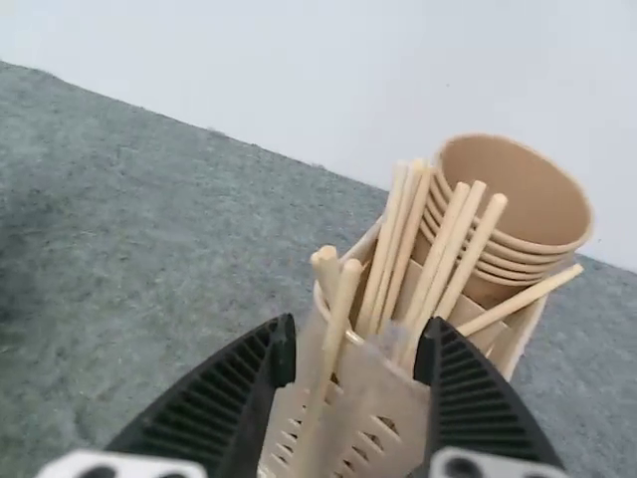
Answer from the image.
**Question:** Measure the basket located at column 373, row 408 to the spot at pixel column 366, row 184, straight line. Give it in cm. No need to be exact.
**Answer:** Approx. 34cm.

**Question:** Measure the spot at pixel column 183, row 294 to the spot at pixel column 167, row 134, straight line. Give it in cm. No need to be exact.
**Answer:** Approx. 20cm.

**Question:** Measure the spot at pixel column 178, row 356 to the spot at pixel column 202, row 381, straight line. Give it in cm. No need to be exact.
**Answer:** Approx. 22cm.

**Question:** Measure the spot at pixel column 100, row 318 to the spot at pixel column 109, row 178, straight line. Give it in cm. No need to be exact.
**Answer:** Approx. 14cm.

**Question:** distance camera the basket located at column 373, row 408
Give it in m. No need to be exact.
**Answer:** Approx. 0.17m.

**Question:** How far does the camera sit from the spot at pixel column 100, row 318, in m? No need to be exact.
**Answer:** Approx. 0.30m.

